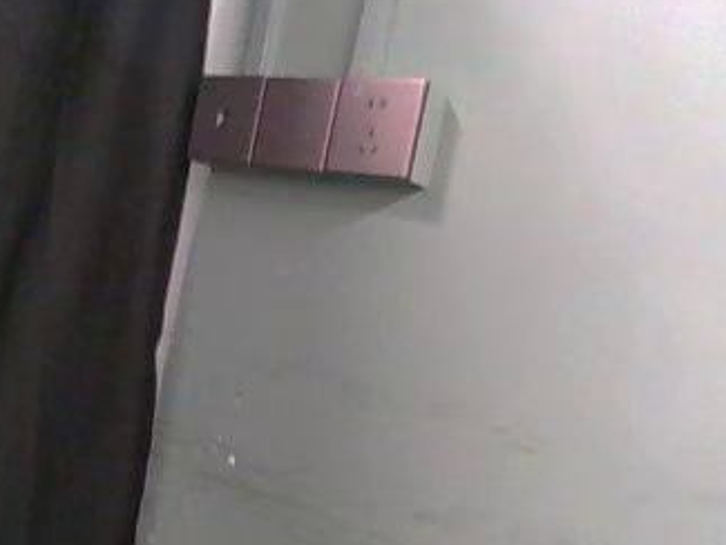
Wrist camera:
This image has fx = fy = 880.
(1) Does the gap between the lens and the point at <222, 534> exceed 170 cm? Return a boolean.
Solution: false
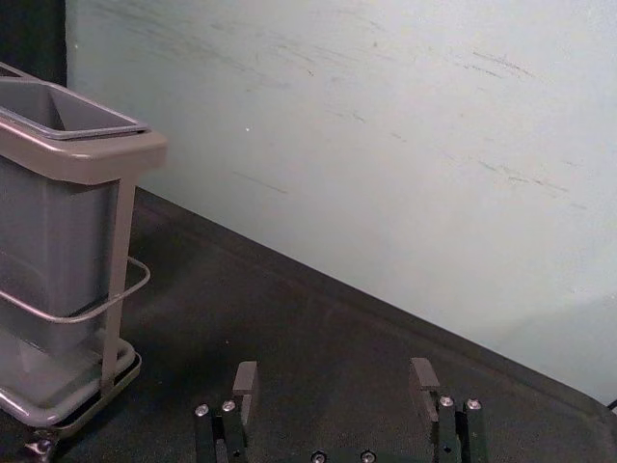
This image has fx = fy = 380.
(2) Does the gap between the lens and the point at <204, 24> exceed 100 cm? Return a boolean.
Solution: false
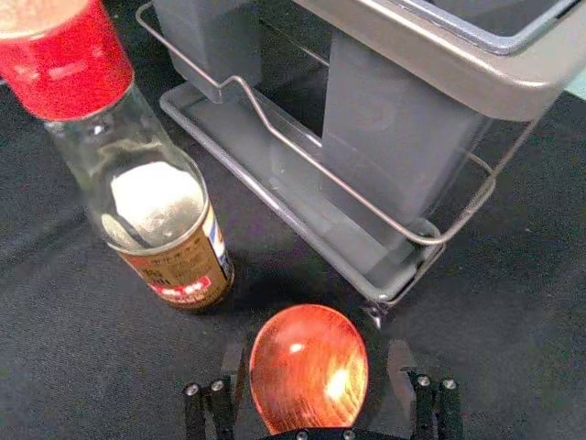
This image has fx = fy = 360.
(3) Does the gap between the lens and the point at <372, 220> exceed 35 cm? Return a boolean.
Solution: false
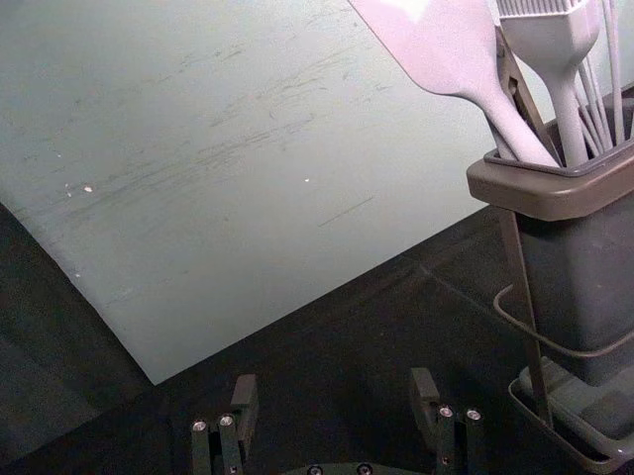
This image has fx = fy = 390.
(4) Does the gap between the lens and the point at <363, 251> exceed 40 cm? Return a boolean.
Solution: true
